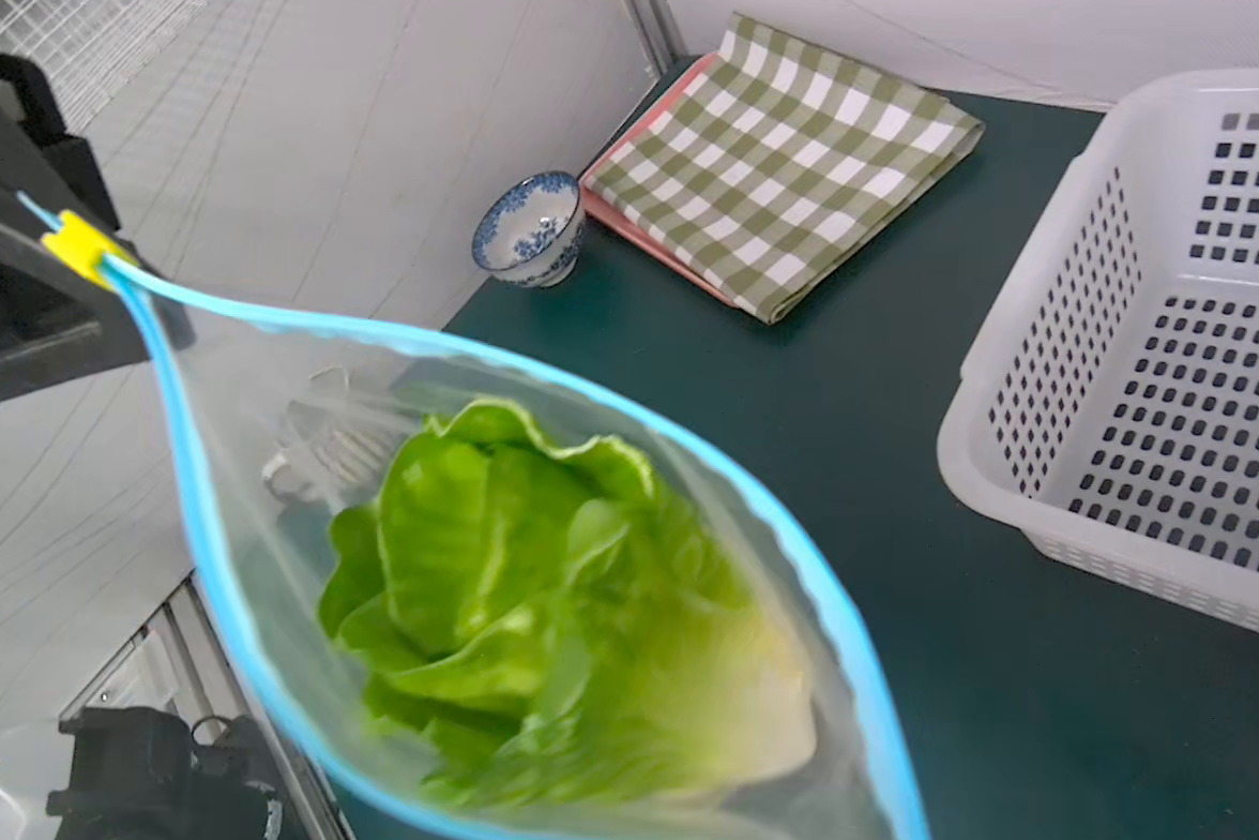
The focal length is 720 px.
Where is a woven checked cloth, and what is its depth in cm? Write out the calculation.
Pixel: (799, 147)
Edges: (683, 264), (867, 67)
Apparent size = √((867 - 683)² + (264 - 67)²) = 270 px
Physical size ≈ 23.3 cm
Distance from the camera = focal length · physical size / apparent size = 720 · 23.3 / 270 = 62.1 cm
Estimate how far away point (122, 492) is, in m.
0.669
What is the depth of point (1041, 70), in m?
0.570
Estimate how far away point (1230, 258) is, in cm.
42.7
